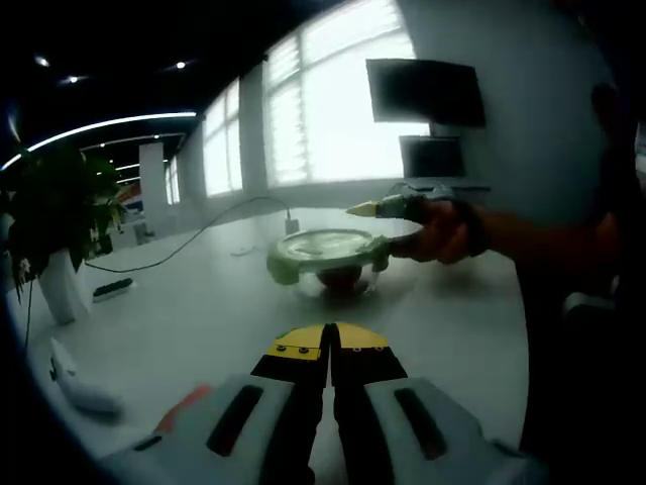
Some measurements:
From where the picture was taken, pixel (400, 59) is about 797 millimeters away.
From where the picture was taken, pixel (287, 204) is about 2314 millimeters away.
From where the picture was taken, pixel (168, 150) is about 4348 millimeters away.
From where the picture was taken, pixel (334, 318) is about 243 millimeters away.
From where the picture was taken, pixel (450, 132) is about 1025 millimeters away.
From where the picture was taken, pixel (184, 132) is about 3962 millimeters away.
